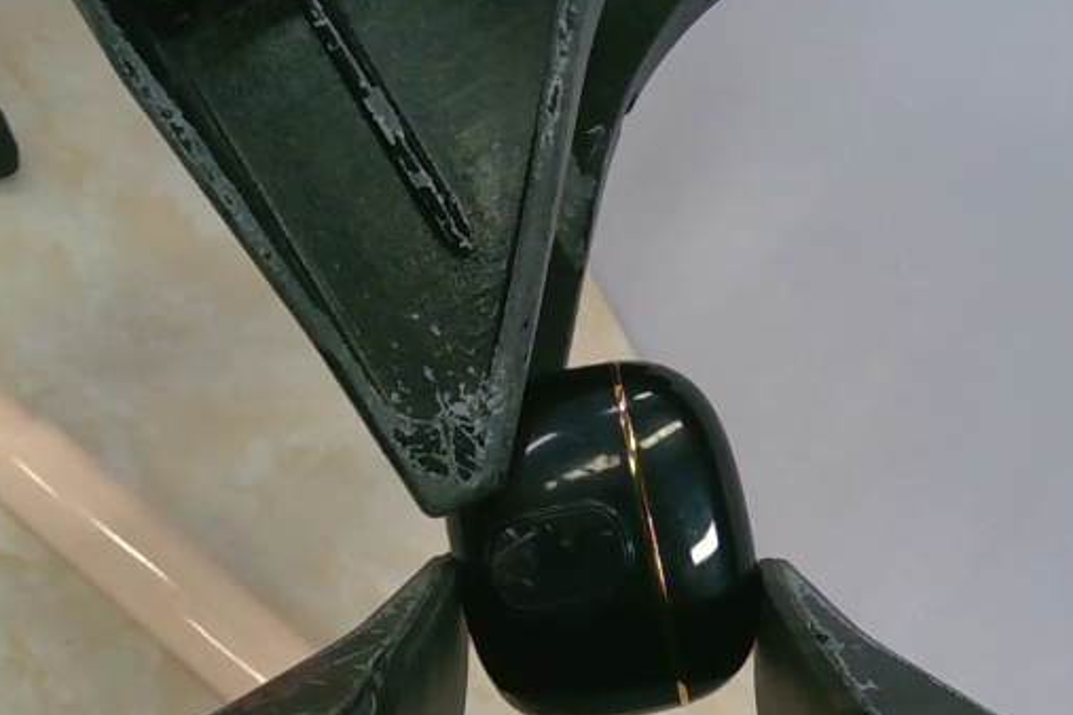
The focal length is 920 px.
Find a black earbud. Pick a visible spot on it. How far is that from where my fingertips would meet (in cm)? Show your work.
Where the fingertips would meet: at (617, 583), depth ≈ 14.9 cm
Black earbud: at (606, 546), depth ≈ 12.9 cm
Forward = object depth − fingertip depth = 12.9 − 14.9 = -2.0 cm
Right of the fingertips ≈ -0.1 cm
Down from the fingertips ≈ -0.8 cm
Straight-line distance = √(forward² + right² + down²) = √((-2.0)² + (-0.1)² + (-0.8)²) = 2.2 cm
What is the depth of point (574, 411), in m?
0.13
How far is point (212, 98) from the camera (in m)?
0.12
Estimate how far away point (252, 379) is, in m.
0.43
